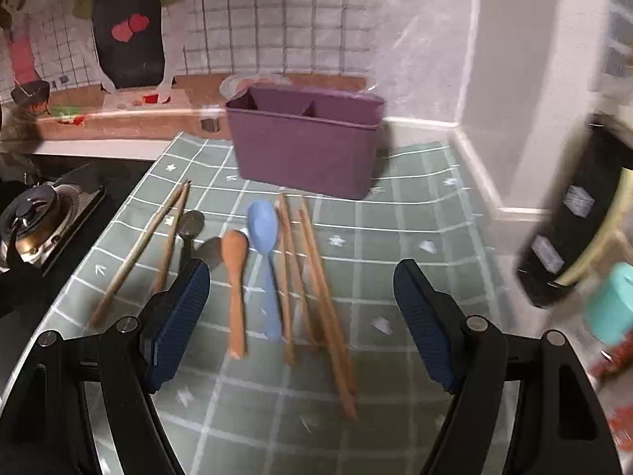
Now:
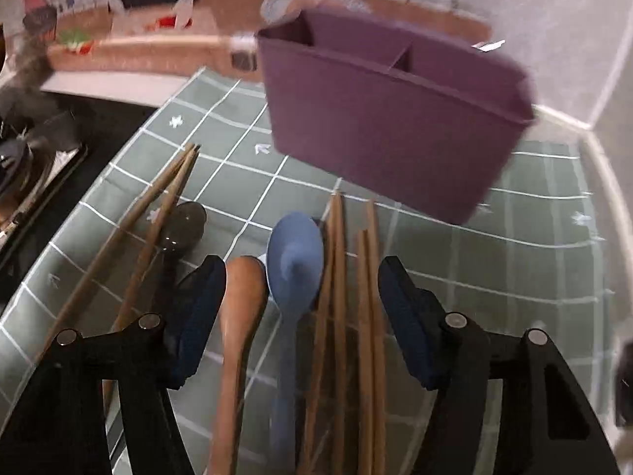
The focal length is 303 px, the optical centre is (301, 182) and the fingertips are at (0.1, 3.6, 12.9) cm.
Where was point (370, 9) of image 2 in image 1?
[289, 81]
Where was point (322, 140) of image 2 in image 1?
[269, 164]
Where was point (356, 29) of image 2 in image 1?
[281, 96]
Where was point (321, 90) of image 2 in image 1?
[264, 134]
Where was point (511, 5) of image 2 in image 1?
[379, 60]
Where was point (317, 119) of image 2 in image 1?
[264, 151]
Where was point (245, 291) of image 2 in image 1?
[236, 248]
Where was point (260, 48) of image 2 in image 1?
[226, 114]
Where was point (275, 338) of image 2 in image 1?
[257, 267]
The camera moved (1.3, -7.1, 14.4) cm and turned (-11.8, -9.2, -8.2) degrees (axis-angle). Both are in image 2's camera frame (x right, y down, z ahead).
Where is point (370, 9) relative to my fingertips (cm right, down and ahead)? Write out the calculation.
In image 1: (289, 81)
Lens distortion: too large to triangulate
Depth by eye ≈ 23.8 cm
Right of the camera ≈ 6.2 cm
Down from the camera ≈ -15.7 cm
From the fingertips = (right, down, depth) − fingertips = (6.2, -15.7, 23.8) − (0.1, 3.6, 12.9) = (6.1, -19.3, 10.9) cm
Between the fingers? no
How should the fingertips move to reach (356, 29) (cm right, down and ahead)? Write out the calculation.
In image 1: (281, 96)
Lens distortion: too large to triangulate
Depth by eye ≈ 21.7 cm
Right of the camera ≈ 4.4 cm
Down from the camera ≈ -12.2 cm
From the fingertips = (right, down, depth) − fingertips = (4.4, -12.2, 21.7) − (0.1, 3.6, 12.9) = (4.3, -15.8, 8.8) cm
Between the fingers? no
